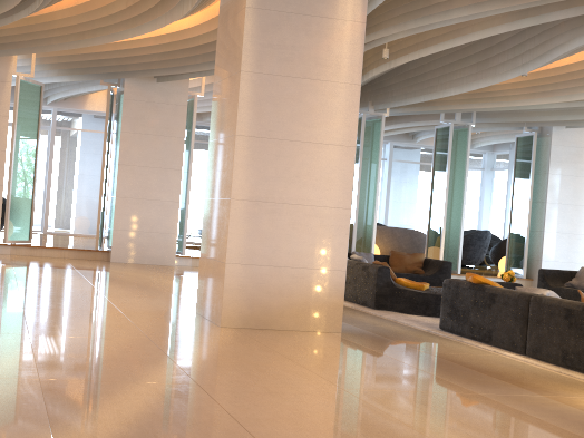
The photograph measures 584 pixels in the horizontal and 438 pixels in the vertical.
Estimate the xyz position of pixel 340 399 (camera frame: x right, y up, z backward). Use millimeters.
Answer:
(303, -1135, -6230)

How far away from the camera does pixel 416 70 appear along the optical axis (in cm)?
1779

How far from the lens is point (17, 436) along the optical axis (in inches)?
179

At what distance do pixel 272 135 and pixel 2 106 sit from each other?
1024cm

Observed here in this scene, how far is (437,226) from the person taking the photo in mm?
21460

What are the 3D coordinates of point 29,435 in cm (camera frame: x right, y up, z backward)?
(-123, -101, -460)

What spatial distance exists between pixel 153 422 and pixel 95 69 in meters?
14.6

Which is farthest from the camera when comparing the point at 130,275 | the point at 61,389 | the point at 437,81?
the point at 437,81

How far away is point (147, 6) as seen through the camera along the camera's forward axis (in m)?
12.8

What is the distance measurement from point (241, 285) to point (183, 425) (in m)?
4.56

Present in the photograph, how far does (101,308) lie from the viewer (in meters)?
10.4

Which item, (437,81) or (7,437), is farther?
(437,81)

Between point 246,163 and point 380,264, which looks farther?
point 380,264

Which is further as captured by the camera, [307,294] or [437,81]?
[437,81]

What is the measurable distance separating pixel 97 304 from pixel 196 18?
5829 mm

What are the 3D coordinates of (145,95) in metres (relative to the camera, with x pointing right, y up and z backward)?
(-2.82, 2.37, -18.88)

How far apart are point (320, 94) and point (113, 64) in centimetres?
919

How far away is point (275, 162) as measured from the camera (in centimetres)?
972

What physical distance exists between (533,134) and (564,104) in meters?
3.63

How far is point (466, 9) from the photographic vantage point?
11009mm

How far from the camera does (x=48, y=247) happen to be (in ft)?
61.4

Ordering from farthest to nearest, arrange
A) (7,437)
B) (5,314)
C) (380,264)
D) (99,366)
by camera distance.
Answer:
(380,264)
(5,314)
(99,366)
(7,437)

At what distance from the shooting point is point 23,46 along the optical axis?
1627 cm
